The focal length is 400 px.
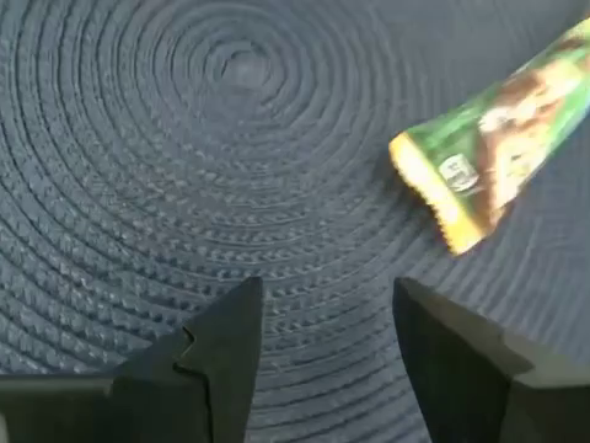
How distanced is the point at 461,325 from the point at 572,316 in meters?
0.112

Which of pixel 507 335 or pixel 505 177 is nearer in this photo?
pixel 507 335

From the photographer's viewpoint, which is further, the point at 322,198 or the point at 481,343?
the point at 322,198

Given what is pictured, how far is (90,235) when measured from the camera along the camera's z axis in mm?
115

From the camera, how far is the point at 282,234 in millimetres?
131

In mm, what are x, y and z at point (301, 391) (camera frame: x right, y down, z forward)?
(2, 52, 122)

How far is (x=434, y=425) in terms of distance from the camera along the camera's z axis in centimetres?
8.2

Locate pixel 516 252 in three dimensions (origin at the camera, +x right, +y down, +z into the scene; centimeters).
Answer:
(8.6, 1.2, 15.4)

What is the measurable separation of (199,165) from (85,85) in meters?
0.043

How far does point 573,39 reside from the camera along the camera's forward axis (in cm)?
15.7

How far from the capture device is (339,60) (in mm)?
151

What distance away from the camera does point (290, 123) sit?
14.0cm

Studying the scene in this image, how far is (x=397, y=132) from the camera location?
0.496 ft

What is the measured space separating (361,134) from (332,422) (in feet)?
0.321

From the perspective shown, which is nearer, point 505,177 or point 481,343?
point 481,343

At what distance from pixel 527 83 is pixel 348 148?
0.225 ft

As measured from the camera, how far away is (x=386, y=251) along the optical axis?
14.0 centimetres

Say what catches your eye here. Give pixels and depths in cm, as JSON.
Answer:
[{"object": "green-and-yellow bar", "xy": [511, 123], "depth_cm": 13.7}]
